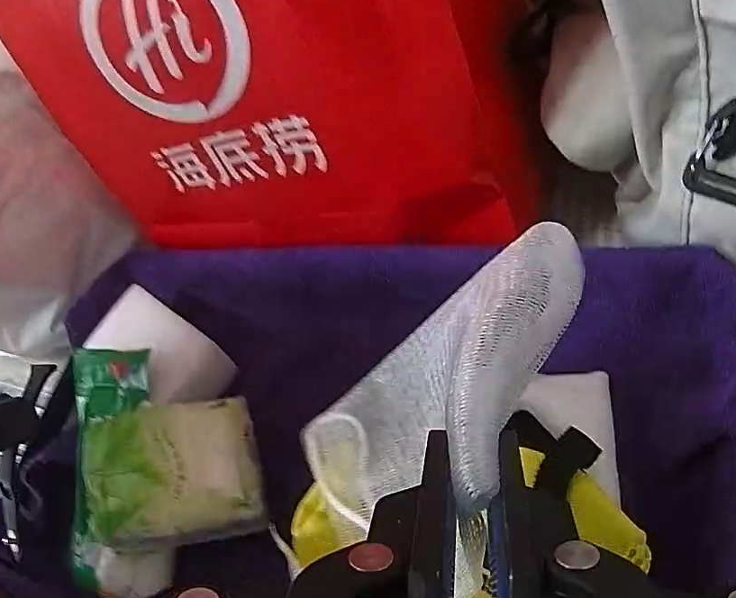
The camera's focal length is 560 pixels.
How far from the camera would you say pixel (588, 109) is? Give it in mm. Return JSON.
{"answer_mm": 192}

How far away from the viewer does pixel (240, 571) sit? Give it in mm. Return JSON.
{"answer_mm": 204}

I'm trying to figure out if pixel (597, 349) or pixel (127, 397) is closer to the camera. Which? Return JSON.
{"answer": "pixel (597, 349)"}

